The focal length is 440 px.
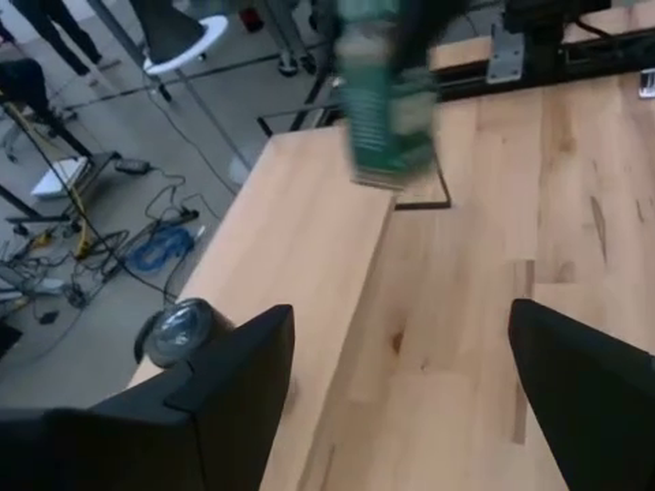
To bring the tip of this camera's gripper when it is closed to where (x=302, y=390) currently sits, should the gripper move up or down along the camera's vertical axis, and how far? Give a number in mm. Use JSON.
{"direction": "down", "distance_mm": 85}

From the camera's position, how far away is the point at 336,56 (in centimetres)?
24.3

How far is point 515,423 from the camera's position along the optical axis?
1.241ft

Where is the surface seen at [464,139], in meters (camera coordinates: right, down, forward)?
(0.206, -0.159, 0.650)

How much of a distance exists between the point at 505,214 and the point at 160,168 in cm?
263.3

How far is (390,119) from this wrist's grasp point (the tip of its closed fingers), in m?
0.16

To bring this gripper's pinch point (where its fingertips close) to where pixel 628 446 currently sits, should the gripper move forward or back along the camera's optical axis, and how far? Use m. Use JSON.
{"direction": "back", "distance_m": 0.047}

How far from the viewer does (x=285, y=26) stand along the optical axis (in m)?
2.64

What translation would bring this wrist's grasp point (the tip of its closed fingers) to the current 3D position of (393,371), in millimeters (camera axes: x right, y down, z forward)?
(51, 113, 354)

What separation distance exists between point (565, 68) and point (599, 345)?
0.69 meters

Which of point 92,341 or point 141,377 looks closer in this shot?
point 141,377

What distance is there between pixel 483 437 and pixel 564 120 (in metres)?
0.44

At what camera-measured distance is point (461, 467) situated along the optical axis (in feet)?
1.23

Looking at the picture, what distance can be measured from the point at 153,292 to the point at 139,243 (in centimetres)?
41.7

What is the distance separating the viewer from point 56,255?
2645 mm

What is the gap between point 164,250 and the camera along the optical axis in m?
2.21

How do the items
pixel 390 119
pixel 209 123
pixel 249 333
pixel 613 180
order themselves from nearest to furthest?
pixel 249 333 → pixel 390 119 → pixel 613 180 → pixel 209 123

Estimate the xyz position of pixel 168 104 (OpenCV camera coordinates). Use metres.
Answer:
(-1.210, -1.081, 3.490)

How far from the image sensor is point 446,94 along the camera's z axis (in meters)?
0.72

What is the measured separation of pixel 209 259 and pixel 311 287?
14.0 cm

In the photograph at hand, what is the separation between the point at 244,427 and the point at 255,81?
3215 mm

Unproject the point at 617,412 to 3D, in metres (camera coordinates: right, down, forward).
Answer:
(0.044, 0.026, 0.064)

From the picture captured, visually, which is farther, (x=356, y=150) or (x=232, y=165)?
(x=232, y=165)

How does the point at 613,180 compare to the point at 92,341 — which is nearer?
the point at 613,180

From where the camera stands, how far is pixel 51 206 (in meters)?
2.88

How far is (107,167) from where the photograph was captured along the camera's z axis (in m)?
3.04

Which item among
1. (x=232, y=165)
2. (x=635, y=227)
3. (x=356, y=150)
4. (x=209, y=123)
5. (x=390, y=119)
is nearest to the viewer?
(x=390, y=119)
